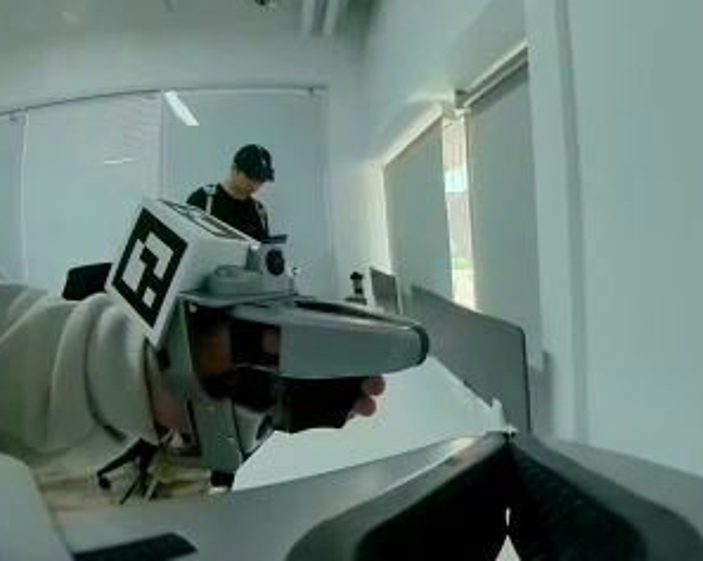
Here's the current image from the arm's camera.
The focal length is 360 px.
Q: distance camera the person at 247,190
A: I'd say 1.912 meters.
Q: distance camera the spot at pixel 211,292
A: I'd say 0.224 meters.
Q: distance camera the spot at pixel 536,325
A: I'd say 0.961 meters.
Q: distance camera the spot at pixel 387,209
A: I'd say 2.619 meters.
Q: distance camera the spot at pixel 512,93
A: I'd say 0.954 meters.
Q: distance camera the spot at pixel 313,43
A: I'd say 2.548 meters.
